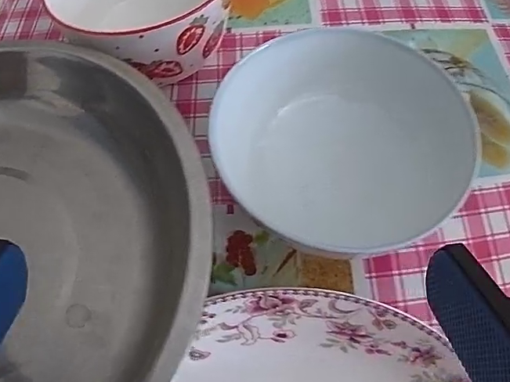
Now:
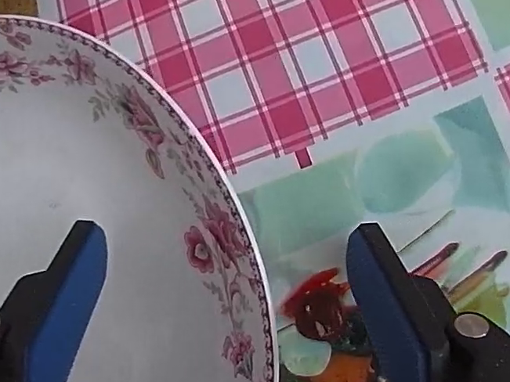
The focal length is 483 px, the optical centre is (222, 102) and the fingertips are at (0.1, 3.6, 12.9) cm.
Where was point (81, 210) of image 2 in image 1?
out of view
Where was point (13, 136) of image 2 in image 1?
[325, 381]
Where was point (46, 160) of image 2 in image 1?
out of view
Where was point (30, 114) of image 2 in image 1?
[349, 370]
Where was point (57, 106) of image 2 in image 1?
[377, 371]
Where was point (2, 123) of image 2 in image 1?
[319, 369]
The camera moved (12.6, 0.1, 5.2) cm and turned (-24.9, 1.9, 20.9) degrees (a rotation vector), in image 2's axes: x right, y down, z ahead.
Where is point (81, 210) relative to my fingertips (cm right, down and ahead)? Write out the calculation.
In image 1: out of view, so can't triangulate
Estimated depth ~ 13.5 cm
Right of the camera ~ -4.2 cm
Down from the camera ~ 3.2 cm
Offset = (right, down, depth) - fingertips = (-4.2, 3.2, 13.5) - (0.1, 3.6, 12.9) = (-4.3, -0.4, 0.6) cm
Between the fingers? maybe
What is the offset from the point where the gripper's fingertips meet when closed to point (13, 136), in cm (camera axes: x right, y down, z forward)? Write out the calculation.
In image 1: (325, 381)
Lens distortion: too large to triangulate
Estimated depth ~ 14.4 cm
Right of the camera ~ -6.7 cm
Down from the camera ~ 1.1 cm
Offset = (right, down, depth) - fingertips = (-6.7, 1.1, 14.4) - (0.1, 3.6, 12.9) = (-6.8, -2.5, 1.5) cm
Between the fingers? no
